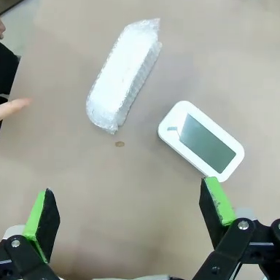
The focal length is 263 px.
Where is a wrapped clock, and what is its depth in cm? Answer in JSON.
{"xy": [123, 76], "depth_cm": 33.9}
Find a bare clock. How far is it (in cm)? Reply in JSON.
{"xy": [201, 142], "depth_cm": 35.1}
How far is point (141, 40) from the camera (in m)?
0.336
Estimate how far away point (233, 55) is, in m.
0.380
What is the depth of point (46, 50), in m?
0.424
